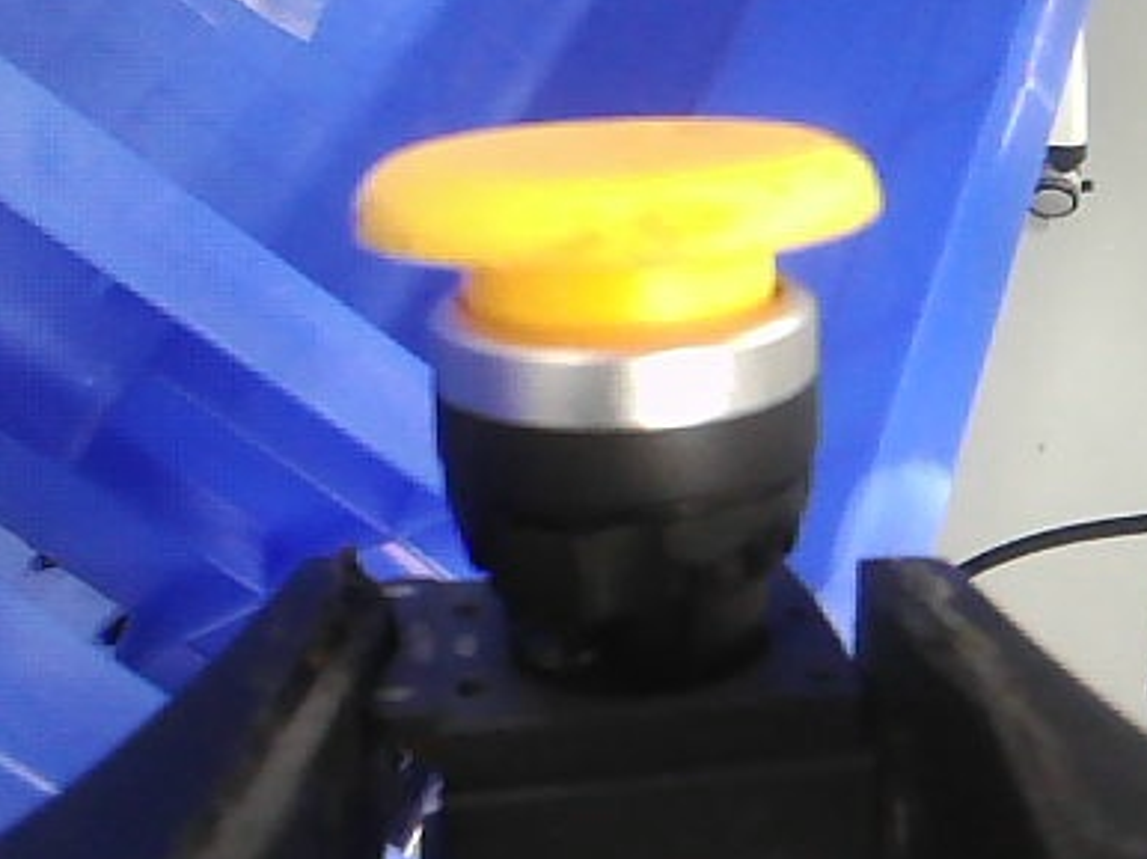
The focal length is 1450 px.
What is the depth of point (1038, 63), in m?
0.289
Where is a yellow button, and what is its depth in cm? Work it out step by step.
Pixel: (598, 230)
Endpoints: (361, 231), (848, 231)
Size in pixels = 848 − 361 = 487 px
Actual size ≈ 3.4 cm
Distance = focal length × actual size ÷ size in pixels = 1450 × 3.4 ÷ 487 = 10.1 cm
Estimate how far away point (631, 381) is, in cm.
9.7
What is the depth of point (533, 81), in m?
0.440
